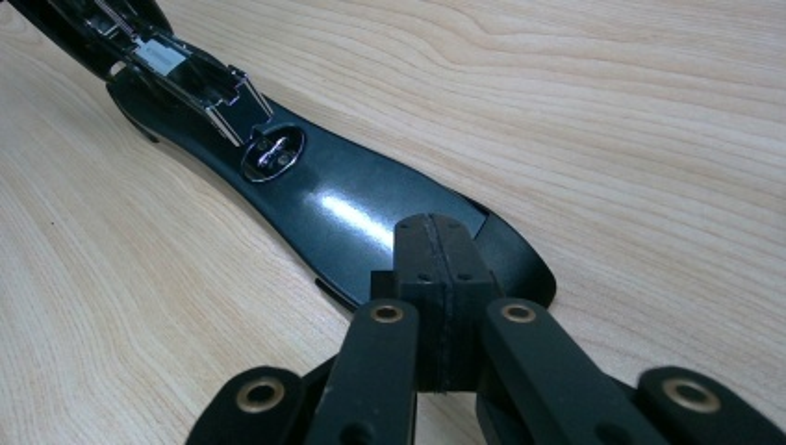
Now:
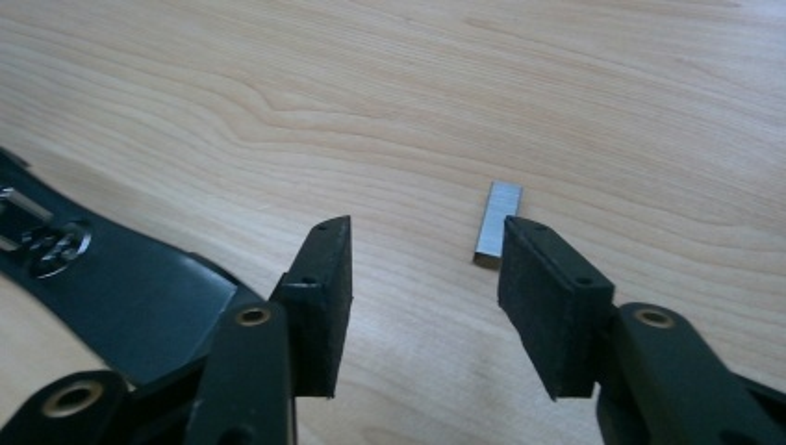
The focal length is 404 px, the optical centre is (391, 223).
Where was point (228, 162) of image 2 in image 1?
[438, 85]
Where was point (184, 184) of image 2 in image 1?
[388, 106]
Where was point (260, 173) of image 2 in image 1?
[478, 98]
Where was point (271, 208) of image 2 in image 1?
[496, 136]
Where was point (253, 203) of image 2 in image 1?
[472, 128]
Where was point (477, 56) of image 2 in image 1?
out of view
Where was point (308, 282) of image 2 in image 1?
on the gripper
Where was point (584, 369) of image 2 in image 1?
on the gripper
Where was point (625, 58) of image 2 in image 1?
out of view
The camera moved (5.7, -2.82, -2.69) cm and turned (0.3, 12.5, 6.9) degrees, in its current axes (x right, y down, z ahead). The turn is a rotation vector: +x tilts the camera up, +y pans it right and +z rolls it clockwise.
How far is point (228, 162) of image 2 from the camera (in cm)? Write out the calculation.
Match in image 1: (438, 85)
Lens distortion: small
Without the rotation = (438, 85) rotated by (-0.3, -12.5, -6.9) degrees = (333, 88)
Disparity in x = 333 - 228 = 105 px
Pixels from centre = 333 - 391 = -58 px
Depth = (focal length * move right - pixels from centre * move ahead) / disparity = (404 * 5.7 - (-58) * (-2.69)) / 105 = (2302.8 - 156.02) / 105 = 2146.78 / 105 = 20.4 cm
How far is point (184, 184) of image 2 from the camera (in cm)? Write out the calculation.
Match in image 1: (388, 106)
Lens distortion: small
Without the rotation = (388, 106) rotated by (-0.3, -12.5, -6.9) degrees = (284, 111)
Disparity in x = 284 - 184 = 100 px
Pixels from centre = 284 - 391 = -107 px
Depth = (focal length * move right - pixels from centre * move ahead) / disparity = (404 * 5.7 - (-107) * (-2.69)) / 100 = (2302.8 - 287.83) / 100 = 2014.97 / 100 = 20.1 cm
